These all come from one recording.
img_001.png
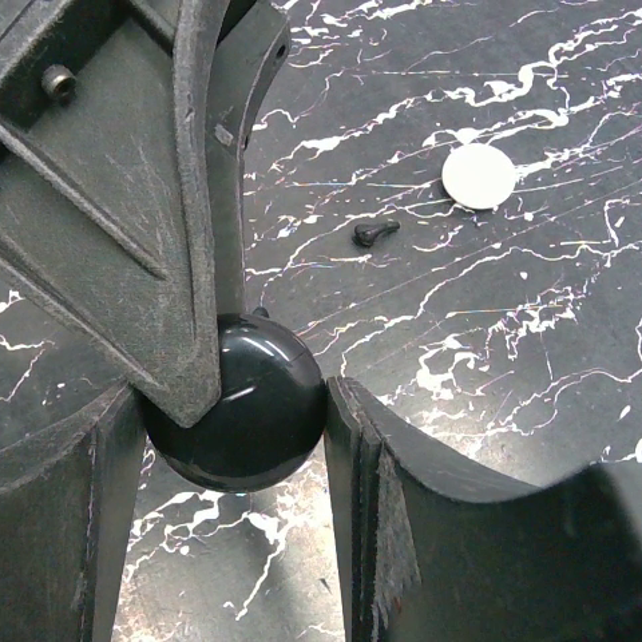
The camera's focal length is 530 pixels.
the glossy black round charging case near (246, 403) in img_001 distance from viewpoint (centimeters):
13
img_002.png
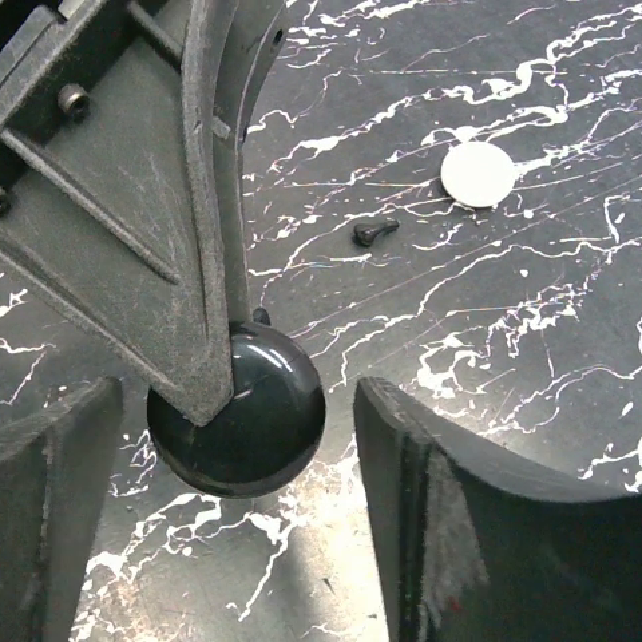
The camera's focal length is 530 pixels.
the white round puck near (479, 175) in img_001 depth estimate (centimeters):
37
